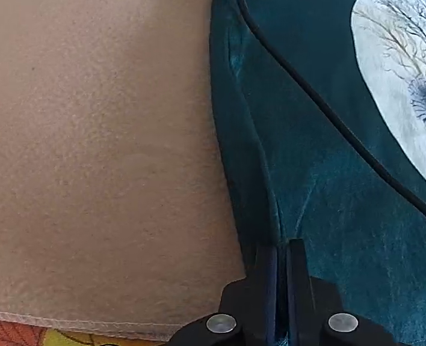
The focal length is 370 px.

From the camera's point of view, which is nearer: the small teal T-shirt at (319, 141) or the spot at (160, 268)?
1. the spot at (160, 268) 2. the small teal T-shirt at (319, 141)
1.
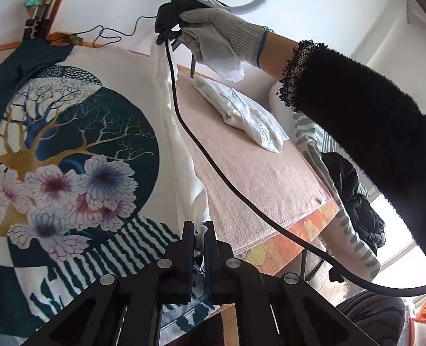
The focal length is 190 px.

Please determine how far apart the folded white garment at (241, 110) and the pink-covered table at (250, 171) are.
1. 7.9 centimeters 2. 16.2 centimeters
2.
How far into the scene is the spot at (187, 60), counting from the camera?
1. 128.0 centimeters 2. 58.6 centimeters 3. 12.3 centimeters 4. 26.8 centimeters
2.
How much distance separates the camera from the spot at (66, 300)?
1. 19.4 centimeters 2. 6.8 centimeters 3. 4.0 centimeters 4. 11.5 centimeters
2.
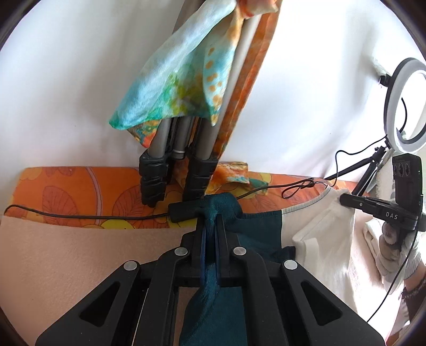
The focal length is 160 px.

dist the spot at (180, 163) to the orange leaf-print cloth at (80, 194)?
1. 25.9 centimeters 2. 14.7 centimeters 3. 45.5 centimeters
2.
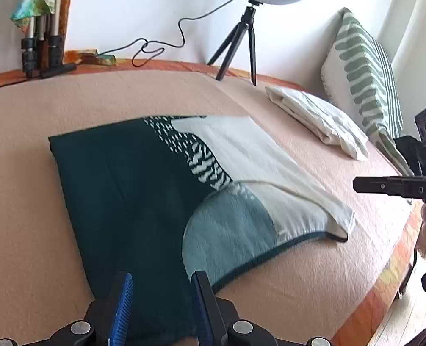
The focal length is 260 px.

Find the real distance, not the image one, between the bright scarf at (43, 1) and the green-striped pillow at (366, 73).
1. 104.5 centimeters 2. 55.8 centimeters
1.
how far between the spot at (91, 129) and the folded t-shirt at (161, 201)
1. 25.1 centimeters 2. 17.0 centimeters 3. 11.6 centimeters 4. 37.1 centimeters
3.
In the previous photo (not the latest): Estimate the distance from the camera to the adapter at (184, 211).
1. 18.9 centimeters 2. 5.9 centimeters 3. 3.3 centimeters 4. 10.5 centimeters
1.
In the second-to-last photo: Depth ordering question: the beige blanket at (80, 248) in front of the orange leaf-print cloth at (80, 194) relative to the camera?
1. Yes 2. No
1.
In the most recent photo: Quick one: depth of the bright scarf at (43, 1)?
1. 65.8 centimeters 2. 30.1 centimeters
2.
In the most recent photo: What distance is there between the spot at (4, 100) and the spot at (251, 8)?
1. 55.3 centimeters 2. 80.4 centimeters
1.
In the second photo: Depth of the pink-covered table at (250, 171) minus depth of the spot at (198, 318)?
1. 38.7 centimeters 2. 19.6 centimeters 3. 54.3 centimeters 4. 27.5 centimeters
2.
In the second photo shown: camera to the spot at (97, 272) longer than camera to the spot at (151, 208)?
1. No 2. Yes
1.
